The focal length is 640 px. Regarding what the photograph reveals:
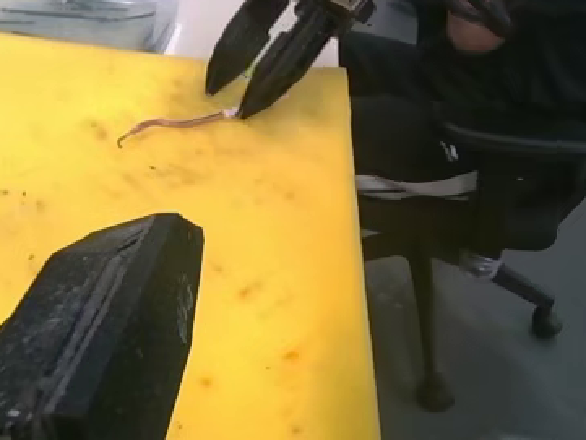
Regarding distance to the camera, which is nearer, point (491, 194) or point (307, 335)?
point (307, 335)

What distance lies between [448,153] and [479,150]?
49 mm

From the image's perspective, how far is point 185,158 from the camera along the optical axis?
320 mm

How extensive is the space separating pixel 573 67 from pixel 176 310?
924 millimetres

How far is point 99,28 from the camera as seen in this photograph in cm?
42.4

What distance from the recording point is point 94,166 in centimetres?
30.4

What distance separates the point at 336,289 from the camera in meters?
0.261

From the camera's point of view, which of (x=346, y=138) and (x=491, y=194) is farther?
(x=491, y=194)

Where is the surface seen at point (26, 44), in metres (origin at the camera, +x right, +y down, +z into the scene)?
(-0.164, -0.109, 0.402)

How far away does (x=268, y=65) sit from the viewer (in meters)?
0.352

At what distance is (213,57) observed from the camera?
0.368 meters

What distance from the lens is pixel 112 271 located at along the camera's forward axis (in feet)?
0.245

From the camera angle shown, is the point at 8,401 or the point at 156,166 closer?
the point at 8,401

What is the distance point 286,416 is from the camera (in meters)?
0.213

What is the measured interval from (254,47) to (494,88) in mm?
653

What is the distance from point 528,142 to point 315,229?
69.3cm

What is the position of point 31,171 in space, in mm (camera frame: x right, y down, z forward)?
(-117, -22, 296)

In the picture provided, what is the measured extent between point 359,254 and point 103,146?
13.7 cm

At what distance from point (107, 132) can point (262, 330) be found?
0.149 meters

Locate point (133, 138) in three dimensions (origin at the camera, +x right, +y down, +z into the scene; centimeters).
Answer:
(-7.9, -4.2, 32.7)

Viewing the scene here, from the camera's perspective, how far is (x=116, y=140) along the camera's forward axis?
0.324 meters

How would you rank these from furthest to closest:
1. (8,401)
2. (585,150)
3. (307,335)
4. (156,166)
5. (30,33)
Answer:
(585,150) → (30,33) → (156,166) → (307,335) → (8,401)

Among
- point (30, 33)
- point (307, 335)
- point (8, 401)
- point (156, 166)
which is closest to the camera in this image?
point (8, 401)
